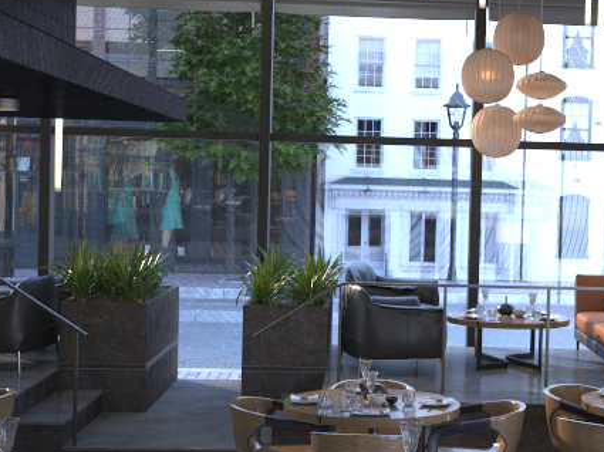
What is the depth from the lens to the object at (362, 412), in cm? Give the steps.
Opposite edges: (341, 412), (390, 412)
True size across the view ≈ 28.6 cm
Size in the image = 390 - 341 = 49 px
Focal length ≈ 1260 px
Depth = focal length * true size / size in the image = 1260 * 28.6 / 49 = 735.4 cm
